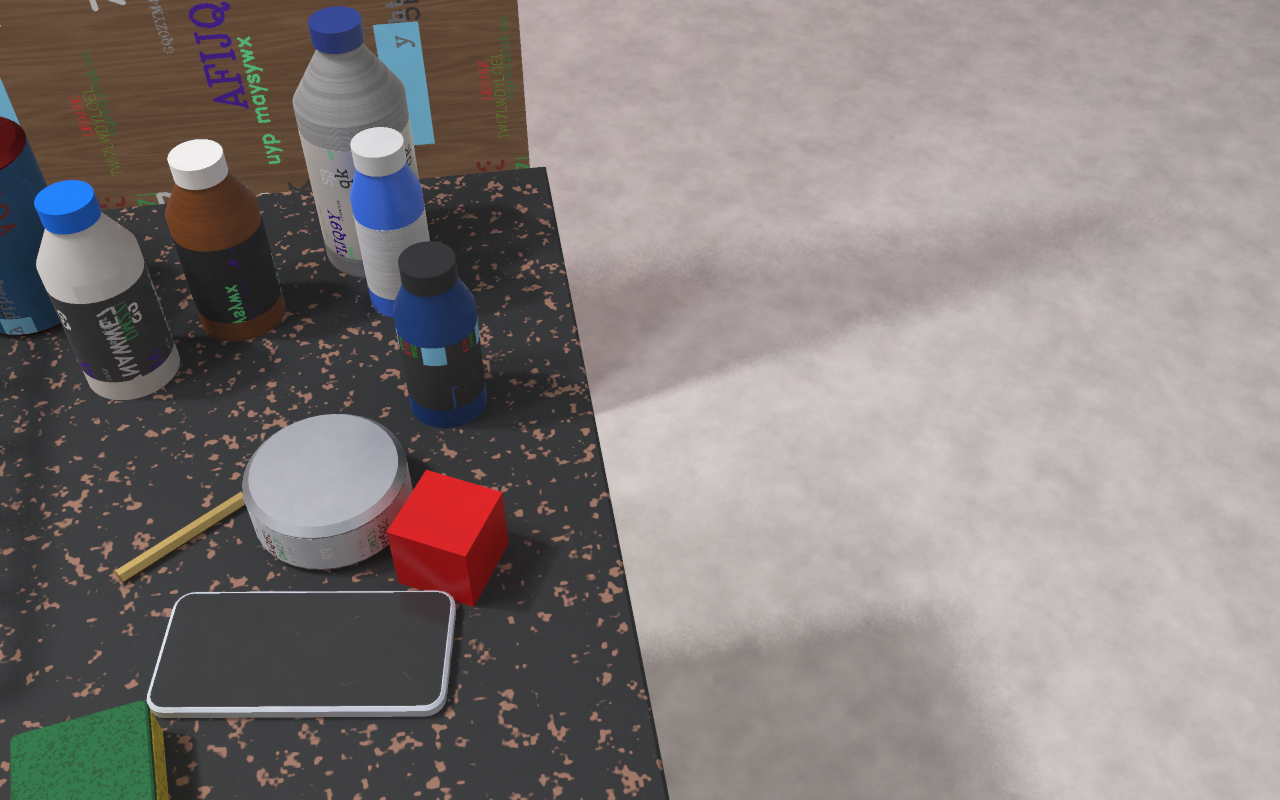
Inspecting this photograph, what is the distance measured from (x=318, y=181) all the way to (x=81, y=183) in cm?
14.1

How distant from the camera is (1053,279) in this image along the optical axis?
5.952 ft

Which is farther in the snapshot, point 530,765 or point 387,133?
point 387,133

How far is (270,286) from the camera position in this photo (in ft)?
2.500

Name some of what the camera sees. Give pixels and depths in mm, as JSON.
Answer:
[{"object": "bottle", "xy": [385, 210], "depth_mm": 726}]

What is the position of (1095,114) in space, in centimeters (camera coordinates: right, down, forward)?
(76.4, -47.9, 210.4)

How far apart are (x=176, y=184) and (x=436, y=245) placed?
16.4cm

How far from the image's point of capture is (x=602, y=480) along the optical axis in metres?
0.695

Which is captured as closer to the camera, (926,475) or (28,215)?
(28,215)

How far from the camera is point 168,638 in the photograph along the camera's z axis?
0.614 metres

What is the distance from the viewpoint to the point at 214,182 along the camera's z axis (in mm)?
703

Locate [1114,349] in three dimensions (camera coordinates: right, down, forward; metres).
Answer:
(0.648, -0.069, 1.714)

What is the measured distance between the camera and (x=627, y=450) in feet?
5.204

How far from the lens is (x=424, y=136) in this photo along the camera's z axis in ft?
4.149

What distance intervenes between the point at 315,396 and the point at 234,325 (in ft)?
0.241

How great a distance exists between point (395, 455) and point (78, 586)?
174 millimetres

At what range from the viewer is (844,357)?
170.2cm
